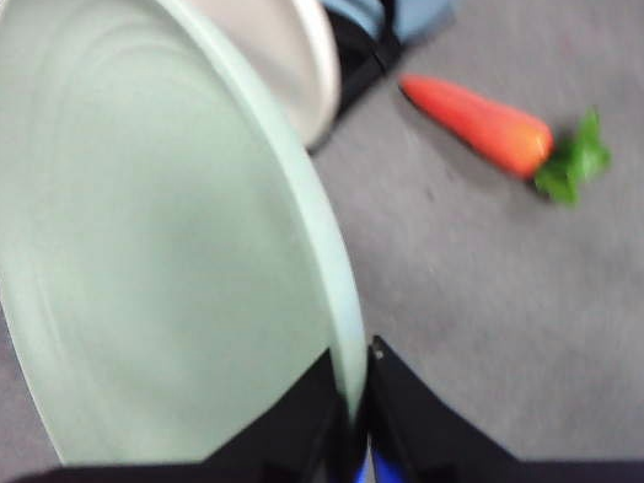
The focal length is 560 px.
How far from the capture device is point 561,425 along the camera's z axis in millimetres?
363

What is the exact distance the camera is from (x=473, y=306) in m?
0.404

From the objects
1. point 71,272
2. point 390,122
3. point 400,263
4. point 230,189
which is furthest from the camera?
point 390,122

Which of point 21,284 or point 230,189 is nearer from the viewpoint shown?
point 230,189

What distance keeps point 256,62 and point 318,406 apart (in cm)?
38.1

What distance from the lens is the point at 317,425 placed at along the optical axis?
90 mm

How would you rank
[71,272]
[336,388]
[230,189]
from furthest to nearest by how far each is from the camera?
[71,272] → [230,189] → [336,388]

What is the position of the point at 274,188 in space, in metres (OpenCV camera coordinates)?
(-0.011, -0.013, 0.137)

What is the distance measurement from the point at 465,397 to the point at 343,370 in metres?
0.303

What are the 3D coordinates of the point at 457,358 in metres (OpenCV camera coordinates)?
(0.097, 0.083, 0.393)

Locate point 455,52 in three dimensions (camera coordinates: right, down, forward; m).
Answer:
(0.119, -0.169, 0.493)

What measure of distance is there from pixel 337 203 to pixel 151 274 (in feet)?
0.918

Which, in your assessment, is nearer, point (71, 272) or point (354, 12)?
point (71, 272)

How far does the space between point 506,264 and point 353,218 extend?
4.94 inches

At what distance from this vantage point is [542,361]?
0.380 meters

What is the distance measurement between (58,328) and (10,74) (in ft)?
0.318

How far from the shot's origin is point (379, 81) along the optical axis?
48.8 centimetres

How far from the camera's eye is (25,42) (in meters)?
0.183

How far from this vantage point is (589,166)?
386mm

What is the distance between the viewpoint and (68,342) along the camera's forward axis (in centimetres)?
22.7

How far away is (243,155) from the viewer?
142mm

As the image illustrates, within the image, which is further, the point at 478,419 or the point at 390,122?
the point at 390,122

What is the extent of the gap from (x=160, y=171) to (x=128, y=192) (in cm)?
2.1
